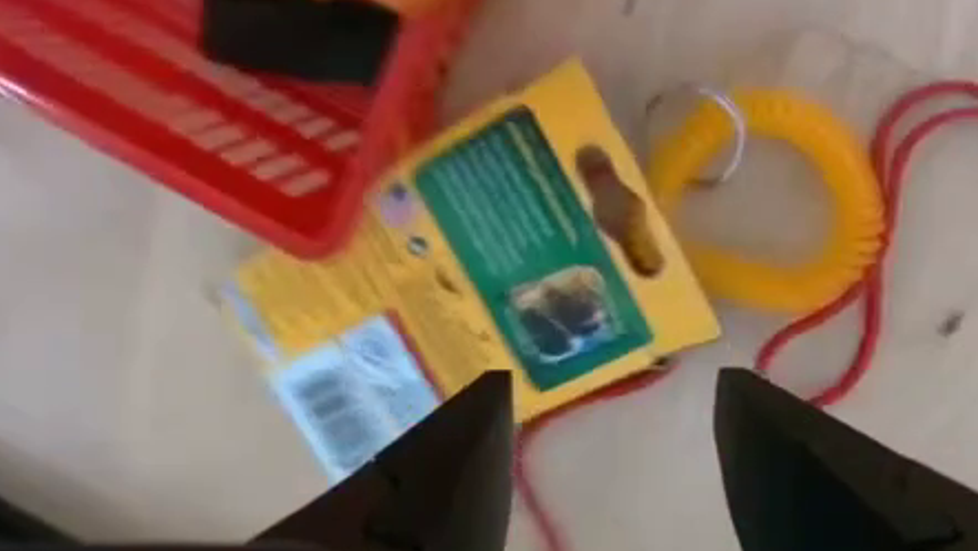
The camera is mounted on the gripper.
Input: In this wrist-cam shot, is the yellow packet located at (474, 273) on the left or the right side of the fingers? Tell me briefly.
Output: Pretty sure it's left.
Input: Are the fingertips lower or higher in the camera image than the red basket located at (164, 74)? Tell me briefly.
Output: The fingertips are lower in the camera image.
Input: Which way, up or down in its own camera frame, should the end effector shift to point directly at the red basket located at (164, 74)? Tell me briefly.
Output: That's a move up.
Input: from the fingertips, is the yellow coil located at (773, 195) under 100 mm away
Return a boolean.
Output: true
